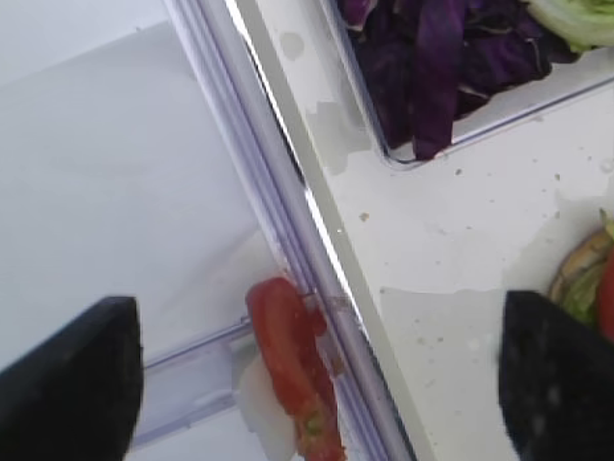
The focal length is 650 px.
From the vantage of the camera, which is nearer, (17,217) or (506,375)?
(506,375)

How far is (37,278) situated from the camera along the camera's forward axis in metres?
0.274

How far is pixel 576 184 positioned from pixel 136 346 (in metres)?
0.221

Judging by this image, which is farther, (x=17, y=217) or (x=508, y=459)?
(x=508, y=459)

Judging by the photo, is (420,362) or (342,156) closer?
(342,156)

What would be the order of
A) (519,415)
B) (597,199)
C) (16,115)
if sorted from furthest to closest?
(597,199) > (16,115) > (519,415)

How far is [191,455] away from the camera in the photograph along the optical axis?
0.301 metres

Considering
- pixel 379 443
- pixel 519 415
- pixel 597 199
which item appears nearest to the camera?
pixel 519 415

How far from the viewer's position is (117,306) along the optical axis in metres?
0.111

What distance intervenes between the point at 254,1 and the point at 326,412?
15.9 centimetres

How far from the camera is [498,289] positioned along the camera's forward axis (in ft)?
0.950

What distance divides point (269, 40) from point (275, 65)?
0.010 meters

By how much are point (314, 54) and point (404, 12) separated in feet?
0.142

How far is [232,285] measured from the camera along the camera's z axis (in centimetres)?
28.2

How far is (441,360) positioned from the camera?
29.7 centimetres

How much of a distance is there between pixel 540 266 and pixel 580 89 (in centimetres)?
7.9

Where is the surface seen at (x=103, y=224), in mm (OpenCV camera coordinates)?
(-84, -3, 271)

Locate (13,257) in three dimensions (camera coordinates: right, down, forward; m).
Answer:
(-0.120, 0.011, 0.271)

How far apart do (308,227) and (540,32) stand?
121mm

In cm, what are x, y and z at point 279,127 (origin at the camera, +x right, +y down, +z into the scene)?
(-1.1, -4.2, 26.4)

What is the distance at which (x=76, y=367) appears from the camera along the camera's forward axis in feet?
0.308

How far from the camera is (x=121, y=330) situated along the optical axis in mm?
110

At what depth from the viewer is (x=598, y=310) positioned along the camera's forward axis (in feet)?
0.853
